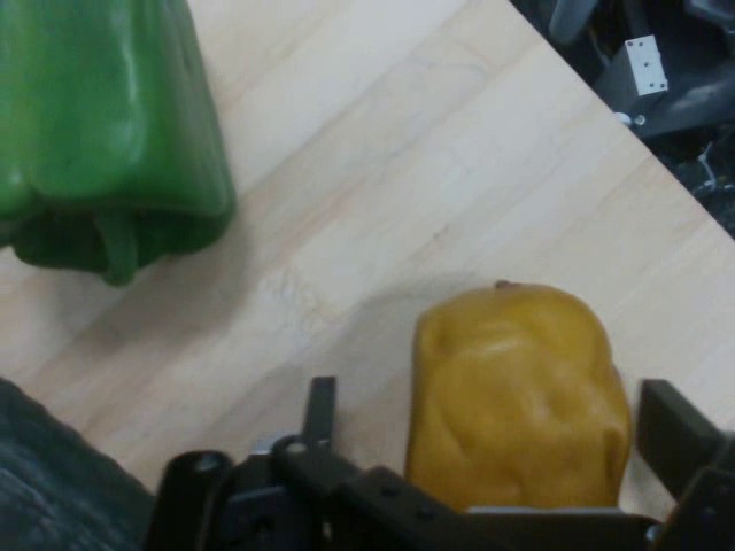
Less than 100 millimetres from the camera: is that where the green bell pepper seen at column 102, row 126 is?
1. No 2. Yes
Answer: 1.
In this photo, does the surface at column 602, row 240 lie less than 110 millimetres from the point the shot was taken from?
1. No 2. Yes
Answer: 1.
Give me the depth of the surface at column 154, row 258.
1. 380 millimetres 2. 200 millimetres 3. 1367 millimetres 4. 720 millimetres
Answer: 2.
